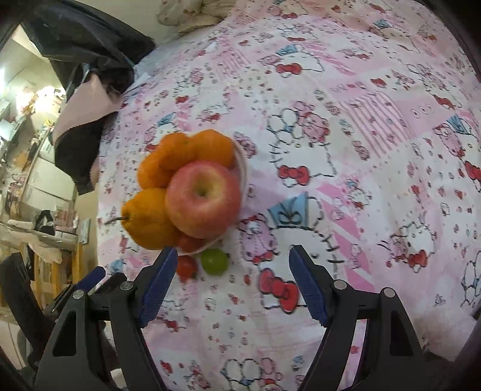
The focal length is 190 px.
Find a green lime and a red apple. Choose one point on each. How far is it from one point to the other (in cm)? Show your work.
Green lime: pixel (214, 261), depth ~ 21.2 cm
Red apple: pixel (203, 198), depth ~ 17.6 cm
Difference across the image ~ 7.4 cm
Depth difference = 21.2 - 17.6 = 3.6 cm
Straight-line distance = sqrt(difference across the image**2 + depth difference**2) = sqrt(7.4**2 + 3.6**2) = 8.2 cm
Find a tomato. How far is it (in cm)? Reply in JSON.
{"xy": [188, 268], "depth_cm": 22.5}
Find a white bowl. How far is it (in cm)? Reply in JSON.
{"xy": [241, 171], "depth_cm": 24.2}
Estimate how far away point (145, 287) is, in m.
0.073
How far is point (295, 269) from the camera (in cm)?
10.2
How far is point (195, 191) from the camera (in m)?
0.179
